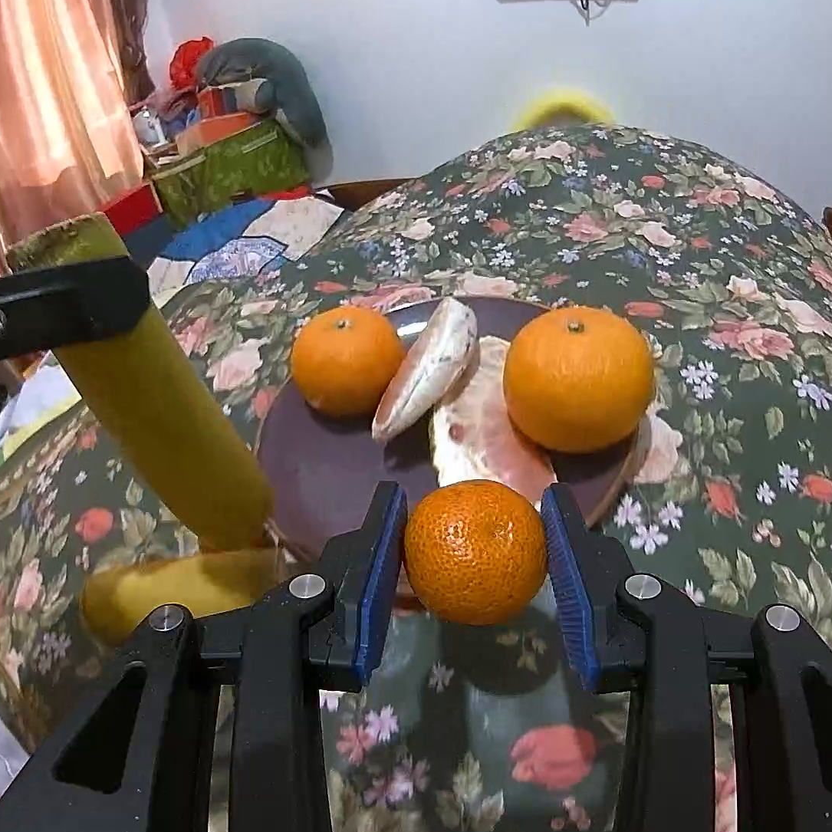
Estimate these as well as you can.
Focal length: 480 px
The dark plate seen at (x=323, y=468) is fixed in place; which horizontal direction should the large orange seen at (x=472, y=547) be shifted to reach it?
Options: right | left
left
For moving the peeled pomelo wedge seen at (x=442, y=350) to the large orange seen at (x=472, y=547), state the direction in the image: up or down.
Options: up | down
down
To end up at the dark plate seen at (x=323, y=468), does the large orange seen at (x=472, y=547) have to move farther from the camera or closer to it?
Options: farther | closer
farther
